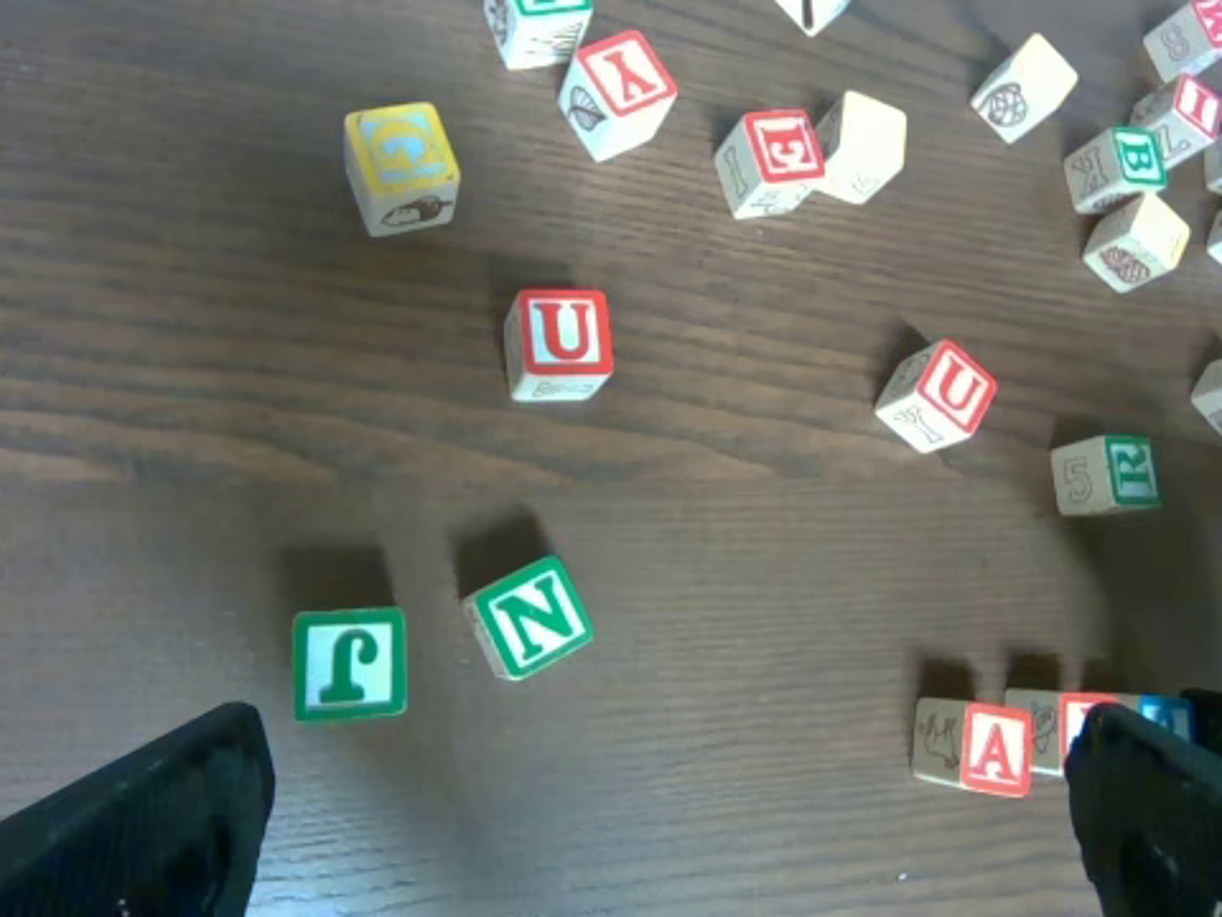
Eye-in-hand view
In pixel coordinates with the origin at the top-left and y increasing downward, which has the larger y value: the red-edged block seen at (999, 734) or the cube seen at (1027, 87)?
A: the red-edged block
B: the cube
A
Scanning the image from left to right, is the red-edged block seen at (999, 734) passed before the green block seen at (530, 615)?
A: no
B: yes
A
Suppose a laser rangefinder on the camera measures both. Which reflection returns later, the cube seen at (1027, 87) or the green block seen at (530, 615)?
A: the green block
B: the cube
B
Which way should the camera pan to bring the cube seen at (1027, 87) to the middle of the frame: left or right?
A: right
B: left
A
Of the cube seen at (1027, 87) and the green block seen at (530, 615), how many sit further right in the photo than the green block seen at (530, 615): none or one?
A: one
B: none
A
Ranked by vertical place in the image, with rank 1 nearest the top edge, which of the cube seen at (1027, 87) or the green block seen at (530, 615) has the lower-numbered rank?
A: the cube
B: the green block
A
